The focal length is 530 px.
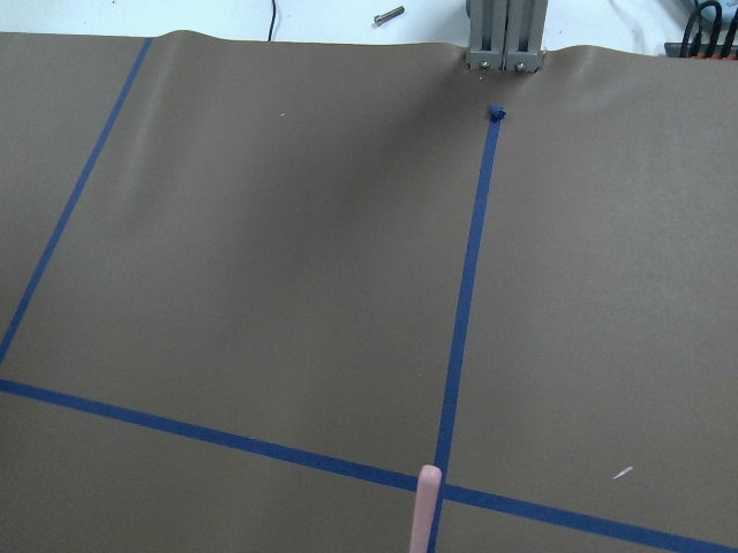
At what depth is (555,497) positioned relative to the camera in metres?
0.359

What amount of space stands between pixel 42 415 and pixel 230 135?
303 millimetres

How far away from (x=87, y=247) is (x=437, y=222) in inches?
13.04

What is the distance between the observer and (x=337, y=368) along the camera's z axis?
41.9cm

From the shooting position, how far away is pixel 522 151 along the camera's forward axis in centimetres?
46.7

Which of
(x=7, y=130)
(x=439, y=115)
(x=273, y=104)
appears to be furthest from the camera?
(x=7, y=130)

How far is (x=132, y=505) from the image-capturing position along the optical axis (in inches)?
15.93

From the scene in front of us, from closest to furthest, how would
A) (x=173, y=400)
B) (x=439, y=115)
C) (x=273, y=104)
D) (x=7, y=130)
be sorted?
(x=173, y=400)
(x=439, y=115)
(x=273, y=104)
(x=7, y=130)

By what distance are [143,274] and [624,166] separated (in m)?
0.429

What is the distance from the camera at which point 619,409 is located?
1.225 feet

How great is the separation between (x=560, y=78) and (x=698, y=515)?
14.48 inches

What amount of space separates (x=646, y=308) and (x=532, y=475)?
15.0 cm

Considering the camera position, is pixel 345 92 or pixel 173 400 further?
pixel 345 92

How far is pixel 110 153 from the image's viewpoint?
1.799ft

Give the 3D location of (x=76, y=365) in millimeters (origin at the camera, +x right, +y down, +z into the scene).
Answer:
(-253, 79, 460)

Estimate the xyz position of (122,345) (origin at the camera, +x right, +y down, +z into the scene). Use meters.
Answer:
(-0.213, 0.061, 0.459)

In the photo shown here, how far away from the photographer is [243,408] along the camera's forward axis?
0.419m

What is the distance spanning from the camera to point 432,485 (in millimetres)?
372

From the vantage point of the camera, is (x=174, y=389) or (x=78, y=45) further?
(x=78, y=45)

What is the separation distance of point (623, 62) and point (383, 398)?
37.0 centimetres

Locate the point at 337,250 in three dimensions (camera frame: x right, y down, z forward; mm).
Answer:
(-29, -21, 460)

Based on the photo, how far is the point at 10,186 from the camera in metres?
0.555
